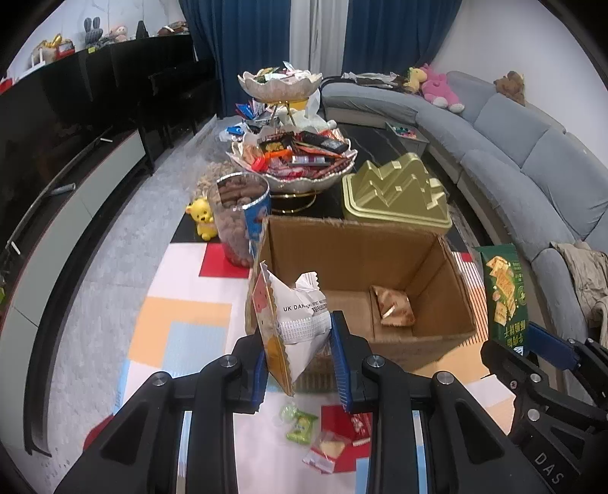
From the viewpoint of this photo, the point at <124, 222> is 1.102 m away.
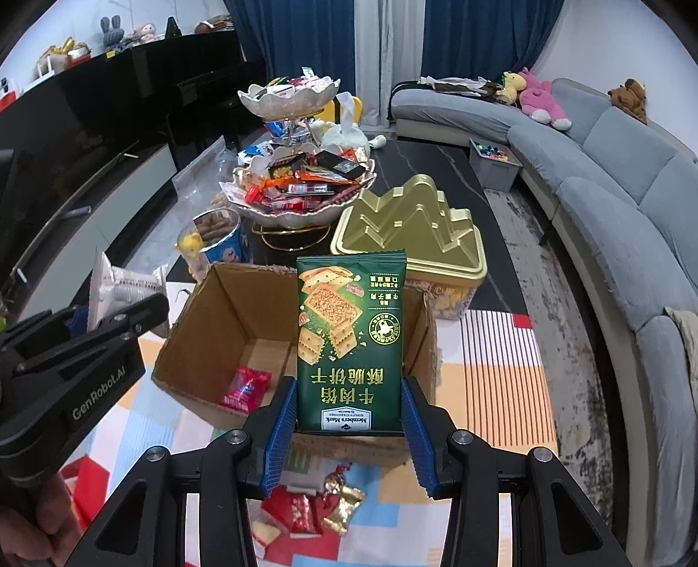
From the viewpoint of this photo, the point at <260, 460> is 0.067 m away.
